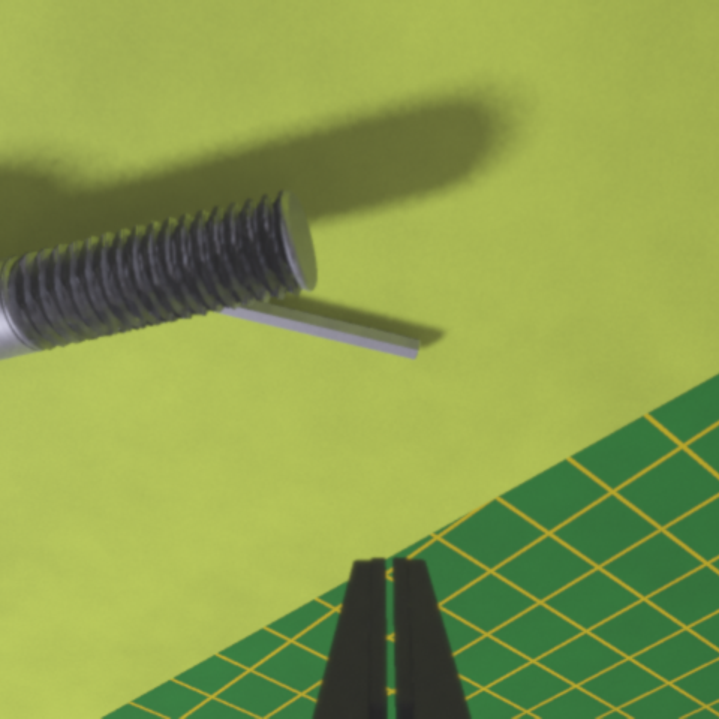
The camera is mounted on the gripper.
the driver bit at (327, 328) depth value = 6.7 inches.
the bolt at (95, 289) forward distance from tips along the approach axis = 1.9 inches.
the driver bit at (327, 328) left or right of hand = Left.
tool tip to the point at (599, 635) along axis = 3.0 inches.
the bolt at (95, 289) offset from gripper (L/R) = 2.1 inches to the left.
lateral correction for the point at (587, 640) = Right.
